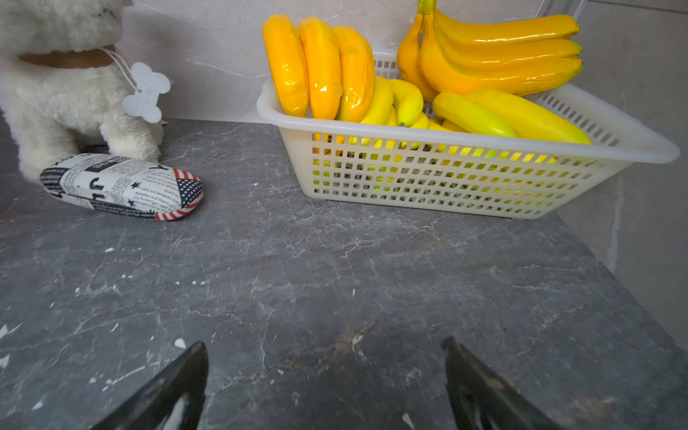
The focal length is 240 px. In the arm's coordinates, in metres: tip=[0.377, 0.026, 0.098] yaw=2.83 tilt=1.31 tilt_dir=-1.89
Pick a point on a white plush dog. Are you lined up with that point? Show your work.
White plush dog: at (61, 105)
Spot straight below the gripper: (324, 408)
Error right in the image ≈ -0.272 m
Error up in the image ≈ 0.205 m
Image right, in the arm's axes = (cos(yaw), sin(yaw)) = (cos(2.83), sin(2.83)) = (-0.952, 0.307)
Image up, in the arm's axes = (-sin(yaw), cos(yaw)) = (-0.307, -0.952)
Move = error right * image right + error up * image up = -0.272 * (-0.952, 0.307) + 0.205 * (-0.307, -0.952) = (0.196, -0.279) m
Target = tip + move = (0.377, 0.026) + (0.196, -0.279) = (0.573, -0.253) m
Distance to move = sqrt(0.196^2 + (-0.279)^2) = 0.341 m
Lined up (within 0.02 m)? 0.341 >= 0.02, so no
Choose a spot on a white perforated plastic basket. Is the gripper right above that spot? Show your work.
White perforated plastic basket: at (409, 167)
Spot straight below the gripper: (324, 408)
Error right in the image ≈ 0.070 m
Error up in the image ≈ 0.156 m
Image right, in the arm's axes = (cos(yaw), sin(yaw)) = (cos(2.83), sin(2.83)) = (-0.952, 0.307)
Image up, in the arm's axes = (-sin(yaw), cos(yaw)) = (-0.307, -0.952)
Move = error right * image right + error up * image up = 0.070 * (-0.952, 0.307) + 0.156 * (-0.307, -0.952) = (-0.115, -0.127) m
Target = tip + move = (0.377, 0.026) + (-0.115, -0.127) = (0.262, -0.101) m
Distance to move = sqrt((-0.115)^2 + (-0.127)^2) = 0.171 m
Lined up (within 0.02 m)? 0.171 >= 0.02, so no
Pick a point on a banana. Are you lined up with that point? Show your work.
Banana: at (280, 34)
Spot straight below the gripper: (324, 408)
Error right in the image ≈ -0.053 m
Error up in the image ≈ 0.221 m
Image right, in the arm's axes = (cos(yaw), sin(yaw)) = (cos(2.83), sin(2.83)) = (-0.952, 0.307)
Image up, in the arm's axes = (-sin(yaw), cos(yaw)) = (-0.307, -0.952)
Move = error right * image right + error up * image up = -0.053 * (-0.952, 0.307) + 0.221 * (-0.307, -0.952) = (-0.017, -0.227) m
Target = tip + move = (0.377, 0.026) + (-0.017, -0.227) = (0.360, -0.201) m
Distance to move = sqrt((-0.017)^2 + (-0.227)^2) = 0.228 m
Lined up (within 0.02 m)? 0.228 >= 0.02, so no
